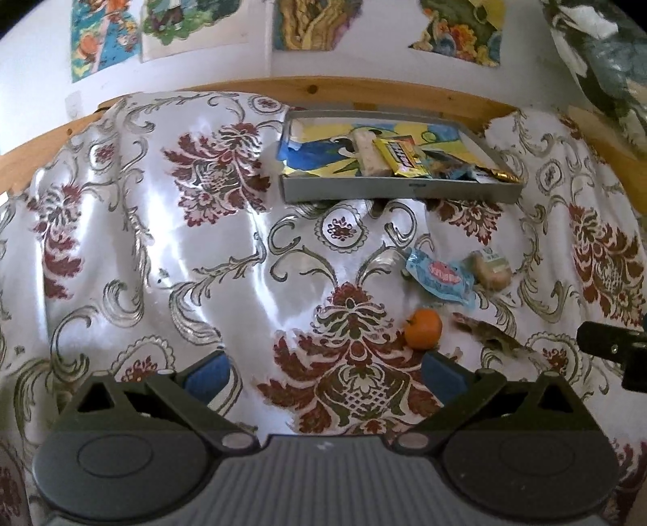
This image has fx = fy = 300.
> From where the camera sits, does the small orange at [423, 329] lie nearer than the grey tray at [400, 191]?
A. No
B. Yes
B
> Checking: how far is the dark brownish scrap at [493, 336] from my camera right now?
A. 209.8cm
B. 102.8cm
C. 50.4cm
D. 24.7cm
D
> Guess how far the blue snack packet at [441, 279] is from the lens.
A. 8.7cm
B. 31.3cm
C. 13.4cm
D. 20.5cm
B
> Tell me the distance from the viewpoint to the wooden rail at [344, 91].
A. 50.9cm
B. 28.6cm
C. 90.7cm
A
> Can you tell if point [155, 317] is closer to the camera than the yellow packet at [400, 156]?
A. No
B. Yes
B
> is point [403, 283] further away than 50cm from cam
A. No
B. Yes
A
